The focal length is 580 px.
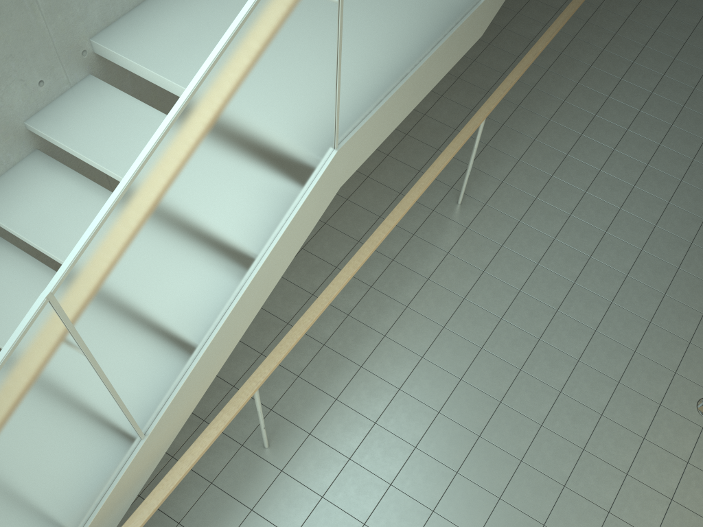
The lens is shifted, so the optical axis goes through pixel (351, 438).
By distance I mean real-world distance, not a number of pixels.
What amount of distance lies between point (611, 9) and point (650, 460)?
521 centimetres

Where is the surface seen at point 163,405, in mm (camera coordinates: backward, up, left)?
(-2651, 149, 853)

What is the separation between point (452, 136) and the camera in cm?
522

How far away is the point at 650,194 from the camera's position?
199 inches

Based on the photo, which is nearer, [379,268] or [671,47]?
[379,268]

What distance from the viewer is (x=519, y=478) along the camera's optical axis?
12.8 ft

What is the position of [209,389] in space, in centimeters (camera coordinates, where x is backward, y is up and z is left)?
(-405, 34, 99)

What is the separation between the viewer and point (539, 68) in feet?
18.7

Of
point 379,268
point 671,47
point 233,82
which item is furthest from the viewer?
point 671,47

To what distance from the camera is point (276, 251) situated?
9.05 feet

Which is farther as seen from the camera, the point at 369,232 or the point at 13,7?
the point at 369,232

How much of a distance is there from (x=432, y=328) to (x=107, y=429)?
2675mm

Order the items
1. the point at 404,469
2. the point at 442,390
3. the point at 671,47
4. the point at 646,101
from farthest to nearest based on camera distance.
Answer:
the point at 671,47 > the point at 646,101 > the point at 442,390 > the point at 404,469

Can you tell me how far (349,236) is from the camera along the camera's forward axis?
4.68 metres

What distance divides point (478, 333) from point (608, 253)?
1412 millimetres

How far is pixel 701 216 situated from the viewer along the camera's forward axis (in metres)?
4.98

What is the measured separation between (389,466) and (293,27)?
2.50 metres

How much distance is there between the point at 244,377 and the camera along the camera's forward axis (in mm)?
4100

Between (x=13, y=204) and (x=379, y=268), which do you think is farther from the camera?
(x=379, y=268)

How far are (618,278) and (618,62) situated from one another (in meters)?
2.76

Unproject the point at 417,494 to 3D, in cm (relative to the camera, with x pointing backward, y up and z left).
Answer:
(-381, -37, -43)

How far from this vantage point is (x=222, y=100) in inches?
75.4

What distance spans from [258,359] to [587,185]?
3.29 metres
